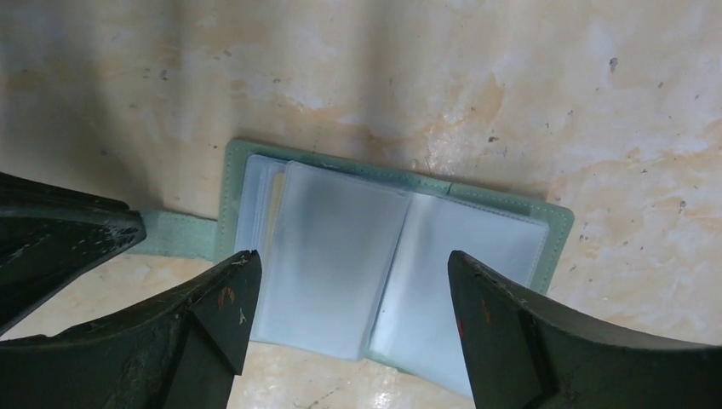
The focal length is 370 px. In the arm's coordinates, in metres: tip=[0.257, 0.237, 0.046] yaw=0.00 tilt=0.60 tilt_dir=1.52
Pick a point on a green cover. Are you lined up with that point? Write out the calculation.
Green cover: pixel (558, 216)
Spot straight below the gripper: (350, 237)
Gap right in the picture ≈ 0.103 m
Gap up in the picture ≈ 0.006 m
Picture right, in the arm's axes = (cos(yaw), sin(yaw)) = (cos(0.00), sin(0.00)) = (1.000, 0.000)
Picture up, in the arm's axes = (-sin(yaw), cos(yaw)) = (0.000, 1.000)
Move = gap right · picture right + gap up · picture up = 0.103 · (1.000, 0.000) + 0.006 · (0.000, 1.000) = (0.103, 0.006) m
Target = tip + move = (0.257, 0.237) + (0.103, 0.006) = (0.360, 0.243) m
Length of the move = √(0.103² + 0.006²) = 0.103 m
Lined up (within 0.02 m)? 0.103 ≥ 0.02, so no
